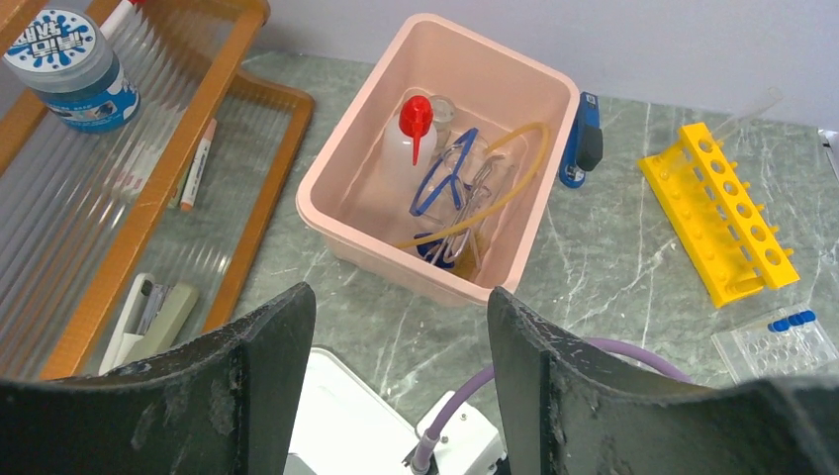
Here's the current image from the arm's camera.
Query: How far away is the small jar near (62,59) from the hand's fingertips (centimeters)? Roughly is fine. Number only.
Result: 32
